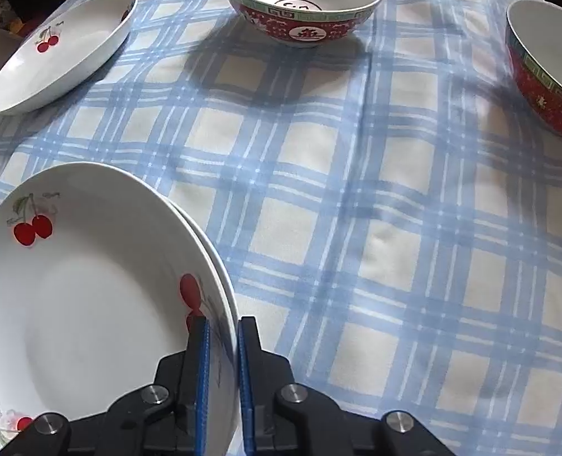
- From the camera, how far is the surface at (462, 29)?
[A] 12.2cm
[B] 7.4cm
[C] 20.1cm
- [C] 20.1cm
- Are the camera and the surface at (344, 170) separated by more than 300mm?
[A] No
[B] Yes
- [A] No
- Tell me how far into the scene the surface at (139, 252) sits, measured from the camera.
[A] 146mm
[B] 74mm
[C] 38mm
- [A] 146mm
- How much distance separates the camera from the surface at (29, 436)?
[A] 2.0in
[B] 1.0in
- [A] 2.0in
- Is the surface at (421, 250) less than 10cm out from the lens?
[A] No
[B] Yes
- [A] No
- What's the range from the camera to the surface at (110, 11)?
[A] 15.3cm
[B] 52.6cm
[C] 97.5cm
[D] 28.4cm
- [D] 28.4cm
